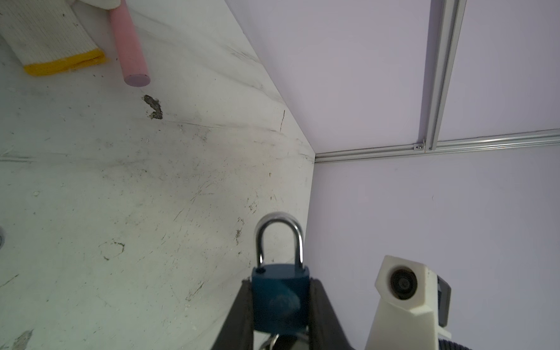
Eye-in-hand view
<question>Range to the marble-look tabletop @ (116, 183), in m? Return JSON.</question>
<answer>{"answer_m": 0.246}</answer>
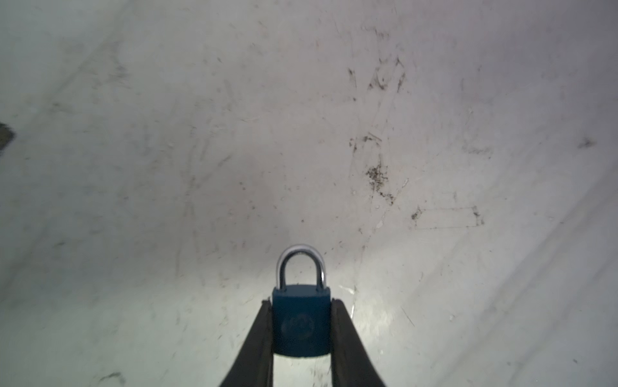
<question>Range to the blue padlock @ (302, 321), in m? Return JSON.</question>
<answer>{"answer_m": 0.081}</answer>
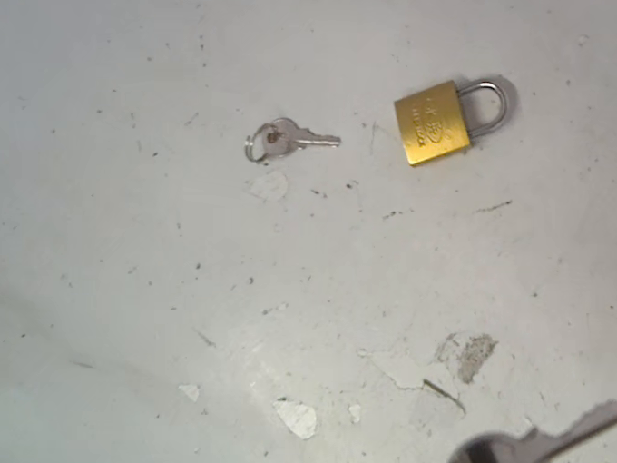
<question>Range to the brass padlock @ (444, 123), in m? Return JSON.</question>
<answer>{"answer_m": 0.217}</answer>
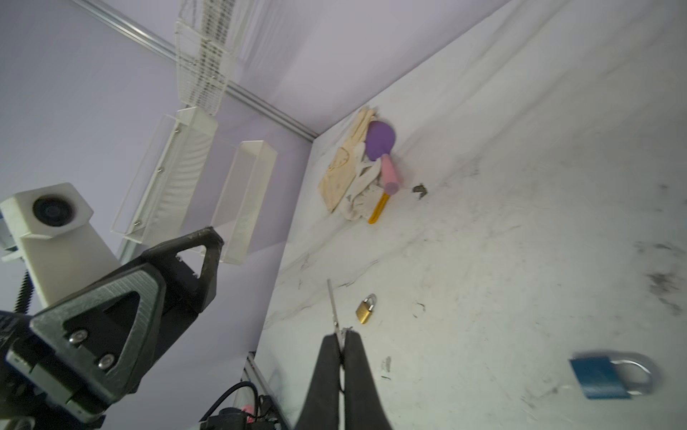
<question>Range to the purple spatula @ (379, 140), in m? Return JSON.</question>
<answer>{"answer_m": 0.518}</answer>
